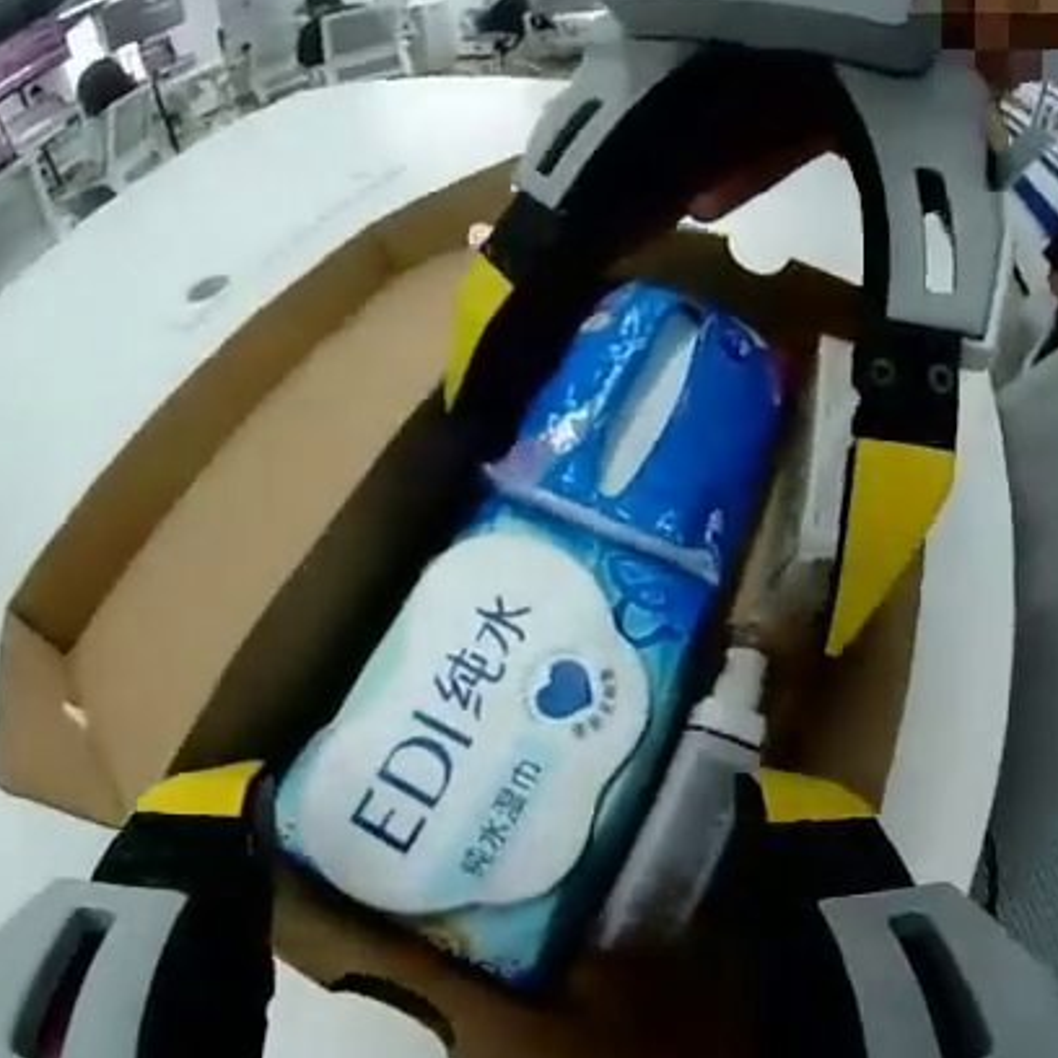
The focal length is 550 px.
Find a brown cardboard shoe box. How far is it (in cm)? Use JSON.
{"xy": [213, 597], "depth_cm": 16.4}
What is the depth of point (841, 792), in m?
0.088
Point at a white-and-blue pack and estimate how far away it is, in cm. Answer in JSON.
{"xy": [465, 799], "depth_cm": 12.8}
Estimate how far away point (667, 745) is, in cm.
15.7
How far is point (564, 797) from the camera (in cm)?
12.8
